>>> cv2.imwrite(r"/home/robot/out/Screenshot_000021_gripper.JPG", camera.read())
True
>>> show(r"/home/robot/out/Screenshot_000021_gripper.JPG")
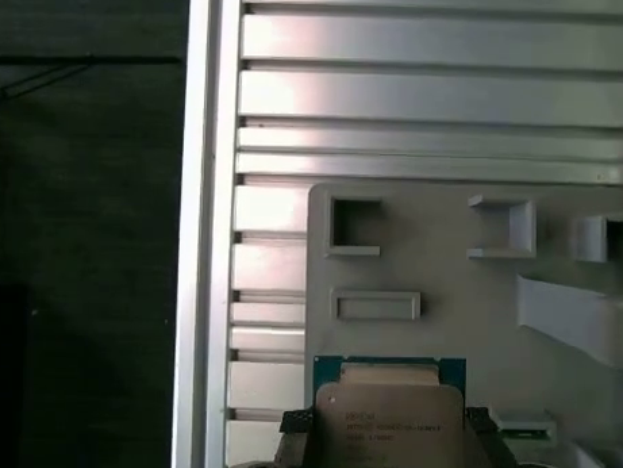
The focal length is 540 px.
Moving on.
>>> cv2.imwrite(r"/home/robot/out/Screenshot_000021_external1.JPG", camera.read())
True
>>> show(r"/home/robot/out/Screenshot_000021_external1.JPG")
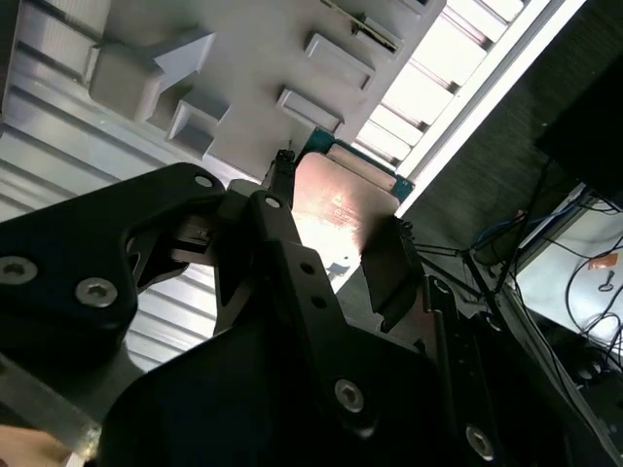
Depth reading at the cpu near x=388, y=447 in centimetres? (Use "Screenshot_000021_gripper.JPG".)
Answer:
15.2 centimetres.
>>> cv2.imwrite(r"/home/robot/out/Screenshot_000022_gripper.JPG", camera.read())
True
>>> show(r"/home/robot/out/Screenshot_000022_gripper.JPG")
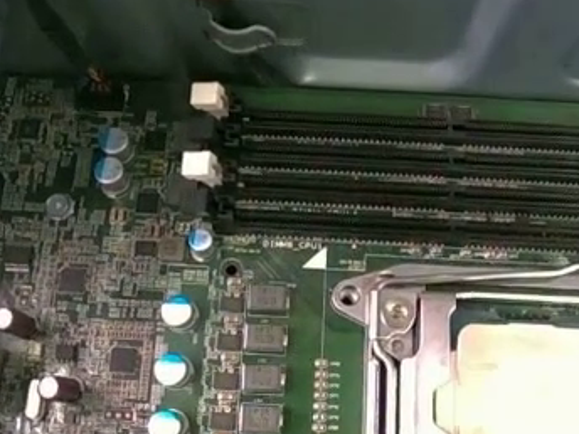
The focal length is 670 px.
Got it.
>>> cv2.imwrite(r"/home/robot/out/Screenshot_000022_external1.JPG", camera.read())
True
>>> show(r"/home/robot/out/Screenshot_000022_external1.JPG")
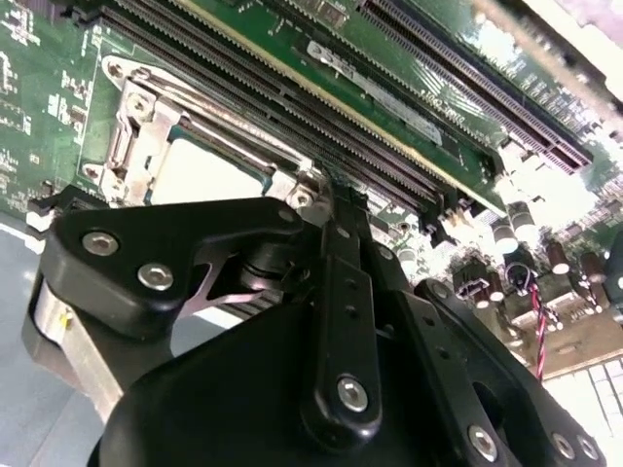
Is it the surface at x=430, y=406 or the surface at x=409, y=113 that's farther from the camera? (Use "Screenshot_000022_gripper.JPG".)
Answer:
The surface at x=409, y=113.
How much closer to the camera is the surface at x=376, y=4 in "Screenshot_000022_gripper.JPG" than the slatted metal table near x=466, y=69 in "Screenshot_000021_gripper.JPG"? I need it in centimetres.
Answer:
19.1 centimetres.
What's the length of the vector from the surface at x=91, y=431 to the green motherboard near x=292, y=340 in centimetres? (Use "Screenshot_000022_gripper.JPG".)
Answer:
5.6 centimetres.
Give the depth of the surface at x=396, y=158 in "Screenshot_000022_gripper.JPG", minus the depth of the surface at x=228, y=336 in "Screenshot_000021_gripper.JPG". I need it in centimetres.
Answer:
-18.3 centimetres.
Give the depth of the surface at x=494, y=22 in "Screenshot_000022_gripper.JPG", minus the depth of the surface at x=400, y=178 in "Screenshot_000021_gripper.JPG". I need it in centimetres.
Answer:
-19.3 centimetres.
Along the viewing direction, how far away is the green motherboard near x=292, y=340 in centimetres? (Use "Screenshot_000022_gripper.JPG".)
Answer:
17.6 centimetres.
